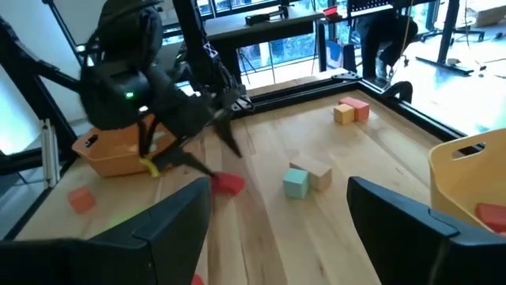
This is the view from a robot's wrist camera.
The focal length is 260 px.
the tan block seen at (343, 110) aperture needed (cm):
4.0
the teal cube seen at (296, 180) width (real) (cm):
3.7
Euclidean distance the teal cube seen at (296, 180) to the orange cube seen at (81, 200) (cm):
35.9
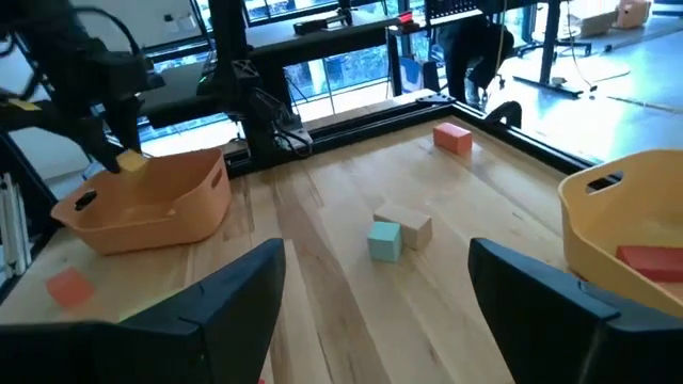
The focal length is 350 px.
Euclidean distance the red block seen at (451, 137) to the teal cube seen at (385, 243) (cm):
25.6
